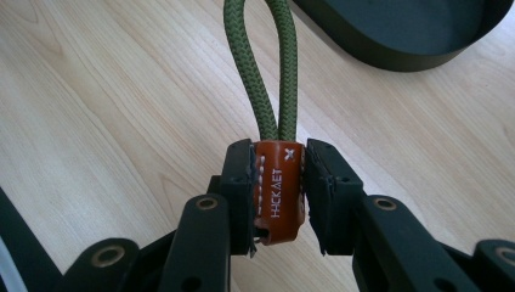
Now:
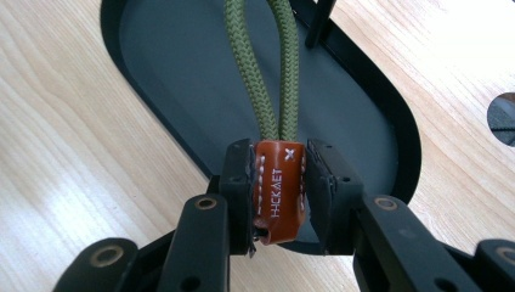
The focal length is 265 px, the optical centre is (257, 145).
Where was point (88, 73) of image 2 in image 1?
out of view
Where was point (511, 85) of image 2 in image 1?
out of view
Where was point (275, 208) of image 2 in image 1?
moved
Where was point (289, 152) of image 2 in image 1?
moved
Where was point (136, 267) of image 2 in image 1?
on the gripper
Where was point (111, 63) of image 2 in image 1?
out of view
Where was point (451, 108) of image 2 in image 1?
out of view
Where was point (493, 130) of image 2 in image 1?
out of view
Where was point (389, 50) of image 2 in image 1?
out of view
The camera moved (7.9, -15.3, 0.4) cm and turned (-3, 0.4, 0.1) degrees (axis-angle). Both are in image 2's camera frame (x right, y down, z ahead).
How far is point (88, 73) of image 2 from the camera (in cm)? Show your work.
In image 1: out of view, so can't triangulate
Depth by eye ≈ 23.3 cm
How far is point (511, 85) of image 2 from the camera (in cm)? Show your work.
In image 1: out of view, so can't triangulate
Depth by eye ≈ 23.1 cm
